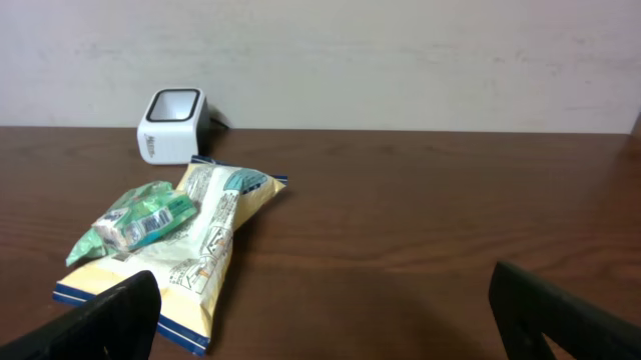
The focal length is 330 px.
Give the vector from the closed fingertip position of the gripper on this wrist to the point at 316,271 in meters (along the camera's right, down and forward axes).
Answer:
(0.000, 0.055, 0.219)

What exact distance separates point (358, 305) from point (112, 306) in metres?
0.235

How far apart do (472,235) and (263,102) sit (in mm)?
407

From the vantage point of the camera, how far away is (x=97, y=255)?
0.314 metres

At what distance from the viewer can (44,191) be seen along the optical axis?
43.8cm

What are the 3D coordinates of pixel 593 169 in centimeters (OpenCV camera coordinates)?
(40.2, -1.3, 46.9)

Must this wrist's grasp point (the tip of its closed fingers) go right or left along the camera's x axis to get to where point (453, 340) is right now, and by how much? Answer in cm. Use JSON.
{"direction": "right", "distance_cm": 10.6}

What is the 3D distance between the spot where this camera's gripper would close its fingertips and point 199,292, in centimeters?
18.2

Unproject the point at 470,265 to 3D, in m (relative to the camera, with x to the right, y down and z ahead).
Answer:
(0.149, 0.085, 0.316)

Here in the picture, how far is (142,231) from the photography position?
0.288 metres

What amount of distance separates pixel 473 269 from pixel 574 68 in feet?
1.437

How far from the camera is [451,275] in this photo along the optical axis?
306 millimetres

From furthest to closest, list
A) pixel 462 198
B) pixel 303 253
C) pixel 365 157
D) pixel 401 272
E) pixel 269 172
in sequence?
pixel 365 157 > pixel 269 172 > pixel 462 198 > pixel 303 253 > pixel 401 272

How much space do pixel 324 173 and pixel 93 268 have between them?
0.966 feet

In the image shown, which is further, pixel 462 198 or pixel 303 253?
pixel 462 198

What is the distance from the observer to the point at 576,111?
0.563m

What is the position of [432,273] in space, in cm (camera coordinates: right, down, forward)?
(10.9, 9.1, 30.9)

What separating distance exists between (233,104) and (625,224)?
58.2 cm

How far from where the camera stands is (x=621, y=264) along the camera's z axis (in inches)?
12.35

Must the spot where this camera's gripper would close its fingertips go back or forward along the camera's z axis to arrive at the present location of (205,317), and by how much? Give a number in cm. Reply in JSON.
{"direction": "forward", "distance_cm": 14.5}

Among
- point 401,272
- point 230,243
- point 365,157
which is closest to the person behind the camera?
point 230,243

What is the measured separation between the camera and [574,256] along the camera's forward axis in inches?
12.74

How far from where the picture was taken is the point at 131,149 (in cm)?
54.5

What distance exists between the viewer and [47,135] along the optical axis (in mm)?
598

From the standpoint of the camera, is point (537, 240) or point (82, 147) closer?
point (537, 240)

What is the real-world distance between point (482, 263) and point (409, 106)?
333 mm

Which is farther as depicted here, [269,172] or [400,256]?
[269,172]
